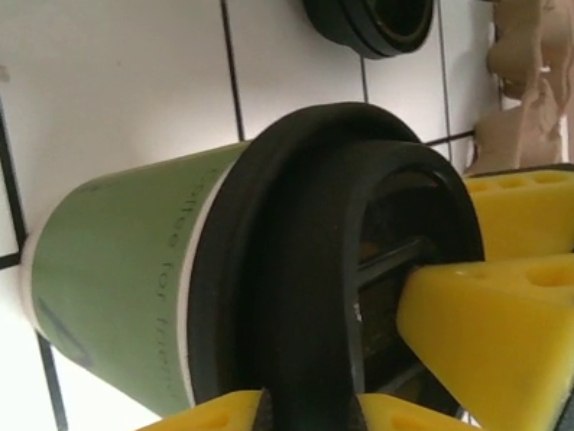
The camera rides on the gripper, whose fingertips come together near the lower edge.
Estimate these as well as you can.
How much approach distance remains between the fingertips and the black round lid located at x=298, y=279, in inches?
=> 0.4 in.
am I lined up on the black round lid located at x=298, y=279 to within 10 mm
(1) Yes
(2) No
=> 2
